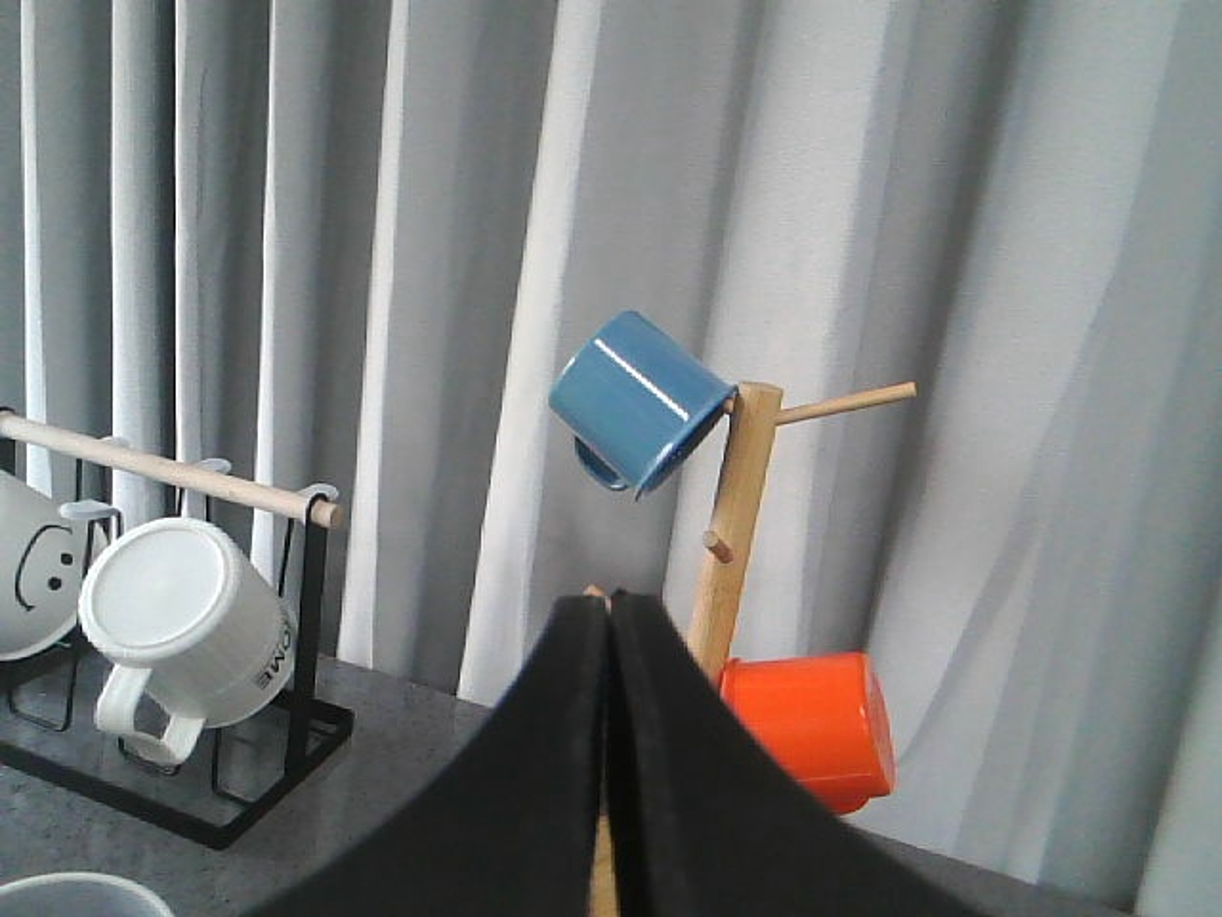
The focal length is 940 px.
> What's the span of the white mug at [197, 635] along its longest direction?
A) 11.6 centimetres B) 18.6 centimetres
A) 11.6 centimetres
> Tell me how far into the scene the white mug at [197, 635] sits, measured from the camera.
A) 4.7 centimetres B) 9.9 centimetres C) 21.1 centimetres D) 44.9 centimetres
D) 44.9 centimetres
